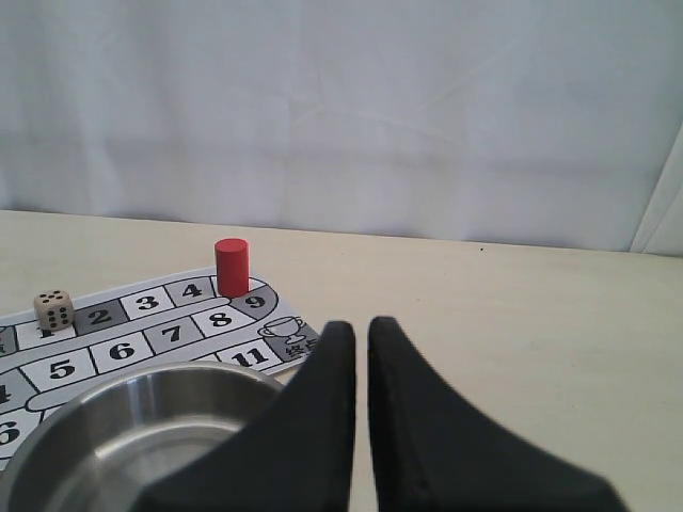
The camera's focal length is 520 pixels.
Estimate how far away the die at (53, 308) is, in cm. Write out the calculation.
True span ≈ 3.8 cm
Opposite edges: (49, 291), (59, 330)
Span in pixels = sqrt((59 - 49)^2 + (330 - 291)^2) = 40 px
Depth = focal length * true span / span in pixels = 520 * 3.8 / 40 = 49.4 cm
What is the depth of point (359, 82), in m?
0.64
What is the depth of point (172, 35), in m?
0.63
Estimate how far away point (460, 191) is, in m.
0.69
